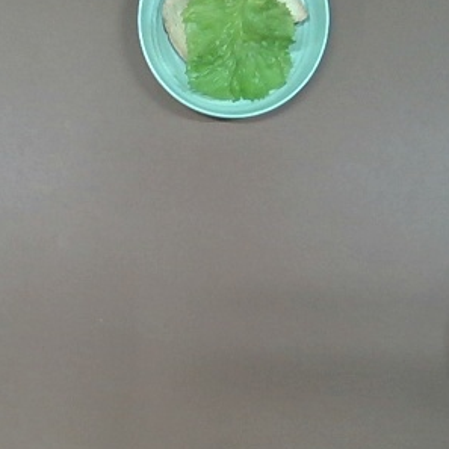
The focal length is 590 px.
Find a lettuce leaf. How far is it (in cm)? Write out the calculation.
Pixel: (238, 27)
Edge pixels: (183, 18), (293, 25)
Apparent span = √((293 − 183)² + (25 − 18)²) = 110 px
Real span ≈ 11.2 cm
Depth = focal length × real span / apparent span = 590 × 11.2 / 110 = 60.1 cm
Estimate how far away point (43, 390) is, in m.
0.66
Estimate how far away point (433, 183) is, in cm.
64.3
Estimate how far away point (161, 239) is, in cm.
64.6
